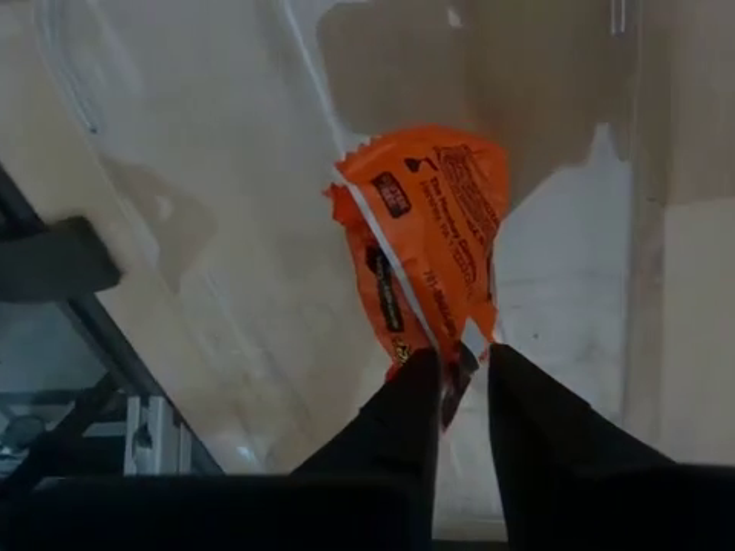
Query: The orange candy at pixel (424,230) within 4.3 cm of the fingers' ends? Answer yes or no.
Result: Yes
